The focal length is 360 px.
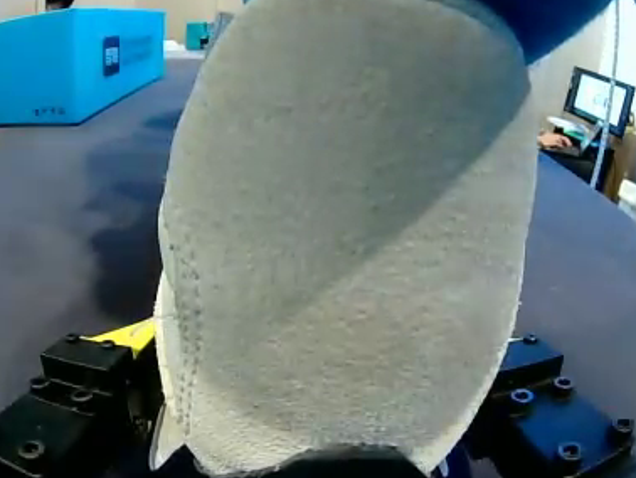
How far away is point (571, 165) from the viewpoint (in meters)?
1.512

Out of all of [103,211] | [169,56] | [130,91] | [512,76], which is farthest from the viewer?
[169,56]

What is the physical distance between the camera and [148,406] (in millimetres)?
76

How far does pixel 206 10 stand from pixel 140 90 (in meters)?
2.022

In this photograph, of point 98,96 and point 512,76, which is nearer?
point 512,76

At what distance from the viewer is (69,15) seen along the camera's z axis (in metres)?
0.260

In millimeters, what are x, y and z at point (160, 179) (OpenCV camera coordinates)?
(-121, -43, 253)

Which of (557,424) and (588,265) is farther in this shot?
(588,265)

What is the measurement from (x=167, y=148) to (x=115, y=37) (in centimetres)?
24.5

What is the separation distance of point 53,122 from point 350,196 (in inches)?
17.56

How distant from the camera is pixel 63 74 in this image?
29.8cm

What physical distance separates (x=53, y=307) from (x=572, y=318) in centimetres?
27.2

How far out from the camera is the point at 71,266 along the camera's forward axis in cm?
15.6

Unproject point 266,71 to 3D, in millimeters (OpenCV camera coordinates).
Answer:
(-7, -22, 43)

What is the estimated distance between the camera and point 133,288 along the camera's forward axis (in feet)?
0.507

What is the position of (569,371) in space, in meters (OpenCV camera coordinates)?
(0.122, 0.070, 0.134)

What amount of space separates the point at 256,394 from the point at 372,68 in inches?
2.13

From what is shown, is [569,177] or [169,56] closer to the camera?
[569,177]

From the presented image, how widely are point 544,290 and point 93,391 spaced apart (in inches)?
8.82

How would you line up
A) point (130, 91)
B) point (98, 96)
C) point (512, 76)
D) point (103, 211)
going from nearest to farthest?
point (512, 76)
point (103, 211)
point (98, 96)
point (130, 91)

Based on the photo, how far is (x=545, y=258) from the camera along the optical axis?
0.217 metres

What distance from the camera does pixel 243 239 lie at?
0.165 ft

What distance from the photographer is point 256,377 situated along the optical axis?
5.6 cm
